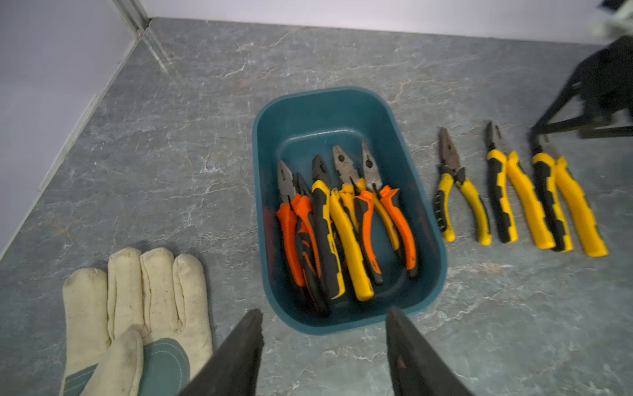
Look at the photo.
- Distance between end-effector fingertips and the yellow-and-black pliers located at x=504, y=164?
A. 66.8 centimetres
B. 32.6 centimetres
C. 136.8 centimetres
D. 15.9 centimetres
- B
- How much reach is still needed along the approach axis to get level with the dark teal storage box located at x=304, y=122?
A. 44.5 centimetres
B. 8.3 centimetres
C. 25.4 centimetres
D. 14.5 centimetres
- C
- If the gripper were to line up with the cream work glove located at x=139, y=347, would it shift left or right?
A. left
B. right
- A
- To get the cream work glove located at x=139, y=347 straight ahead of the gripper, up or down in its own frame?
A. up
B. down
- B
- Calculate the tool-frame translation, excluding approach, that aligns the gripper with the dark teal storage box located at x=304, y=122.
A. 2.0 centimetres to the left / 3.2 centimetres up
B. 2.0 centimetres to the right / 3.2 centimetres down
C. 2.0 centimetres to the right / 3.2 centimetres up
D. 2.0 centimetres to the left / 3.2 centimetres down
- A
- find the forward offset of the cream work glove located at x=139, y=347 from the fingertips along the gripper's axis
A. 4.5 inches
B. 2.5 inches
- B
